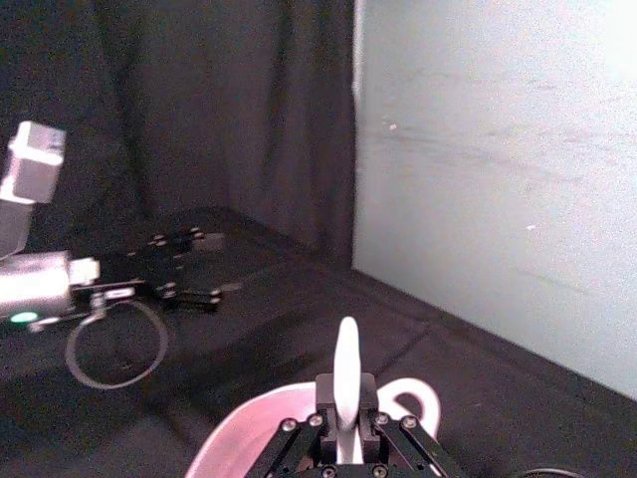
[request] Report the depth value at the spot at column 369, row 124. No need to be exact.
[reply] 90 cm.
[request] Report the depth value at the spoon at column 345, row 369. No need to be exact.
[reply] 15 cm.
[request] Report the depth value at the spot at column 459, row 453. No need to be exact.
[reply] 34 cm.
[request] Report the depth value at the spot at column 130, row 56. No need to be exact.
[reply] 69 cm.
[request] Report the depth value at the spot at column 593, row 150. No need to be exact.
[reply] 61 cm.
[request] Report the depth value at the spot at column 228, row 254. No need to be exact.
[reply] 68 cm.
